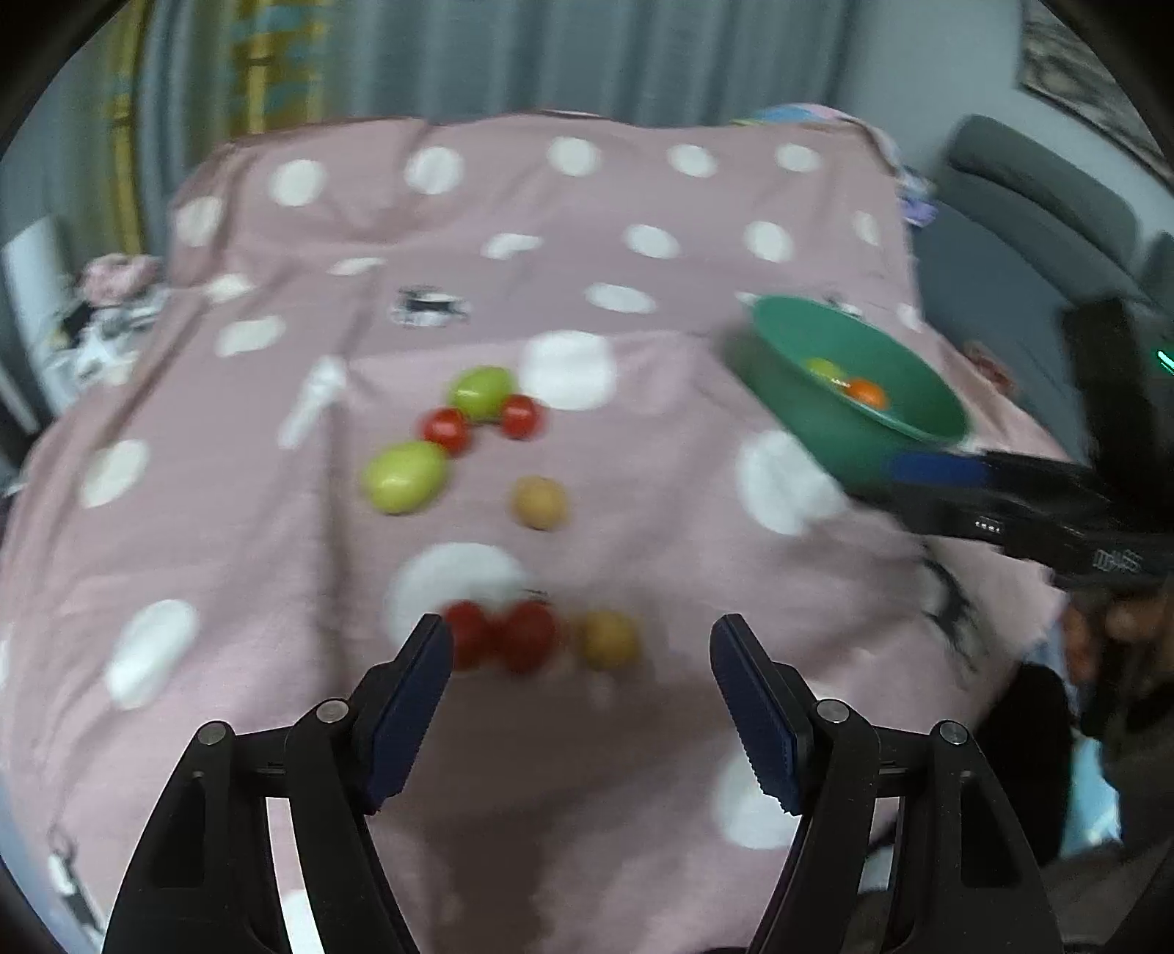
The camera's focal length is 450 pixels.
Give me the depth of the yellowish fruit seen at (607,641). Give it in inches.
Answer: Roughly 7.0 in
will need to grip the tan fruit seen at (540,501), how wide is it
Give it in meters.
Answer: Roughly 0.031 m
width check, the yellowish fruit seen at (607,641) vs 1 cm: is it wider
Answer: Yes
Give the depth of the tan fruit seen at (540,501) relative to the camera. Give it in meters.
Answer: Roughly 0.228 m
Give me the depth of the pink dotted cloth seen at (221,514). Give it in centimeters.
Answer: Roughly 20.7 cm
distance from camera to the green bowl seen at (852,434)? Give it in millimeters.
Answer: Roughly 241 mm
